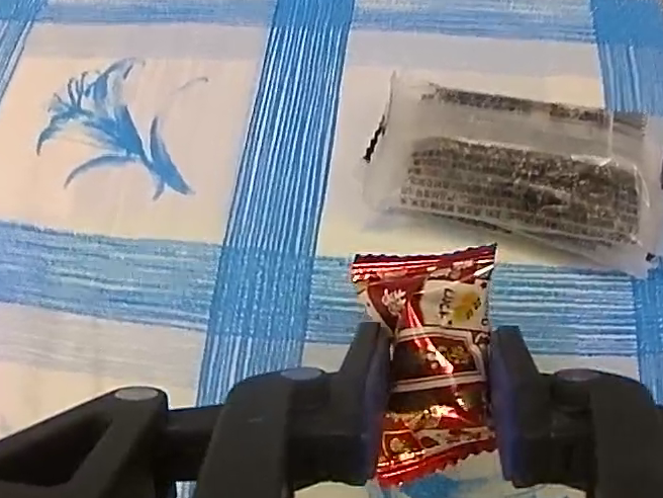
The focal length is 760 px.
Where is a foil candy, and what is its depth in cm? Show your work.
Location: (433, 363)
Edge pixels: (422, 254), (437, 472)
Span in pixels = √((437 − 422)² + (472 − 254)²) = 219 px
Physical span ≈ 4.6 cm
Depth = focal length × physical span / span in pixels = 760 × 4.6 / 219 = 16.0 cm
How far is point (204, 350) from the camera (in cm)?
19.3
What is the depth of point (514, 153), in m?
0.209
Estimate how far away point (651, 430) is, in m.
0.084
